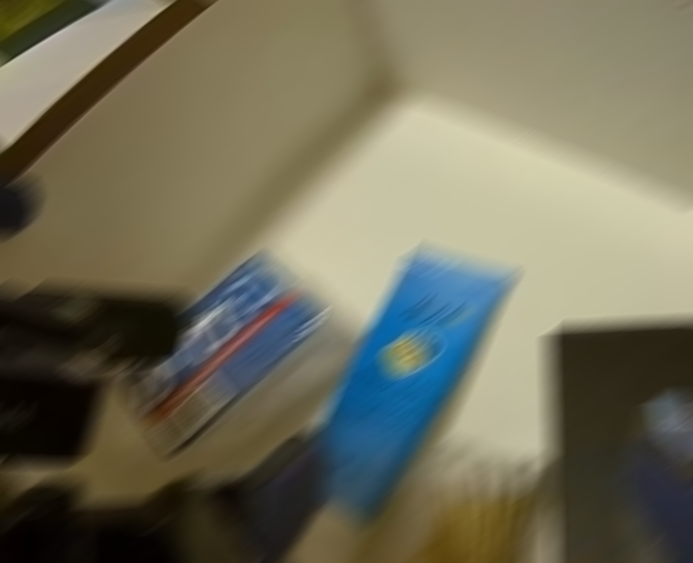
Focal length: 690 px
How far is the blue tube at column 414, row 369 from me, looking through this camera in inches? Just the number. 10.1
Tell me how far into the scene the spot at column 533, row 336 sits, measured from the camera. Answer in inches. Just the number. 10.4
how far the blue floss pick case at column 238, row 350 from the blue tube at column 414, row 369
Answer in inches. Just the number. 2.6
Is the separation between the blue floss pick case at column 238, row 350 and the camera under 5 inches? No
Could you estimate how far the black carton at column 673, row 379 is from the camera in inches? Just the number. 7.6
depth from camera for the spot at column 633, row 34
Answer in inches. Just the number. 8.9
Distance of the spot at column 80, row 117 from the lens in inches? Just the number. 9.6
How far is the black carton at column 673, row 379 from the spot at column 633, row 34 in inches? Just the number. 4.9
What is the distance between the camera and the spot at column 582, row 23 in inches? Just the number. 9.5
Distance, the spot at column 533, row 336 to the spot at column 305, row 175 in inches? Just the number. 5.6
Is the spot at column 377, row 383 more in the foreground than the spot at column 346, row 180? Yes
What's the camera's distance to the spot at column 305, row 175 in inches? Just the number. 13.5
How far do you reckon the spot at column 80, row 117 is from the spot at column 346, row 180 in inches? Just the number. 5.4
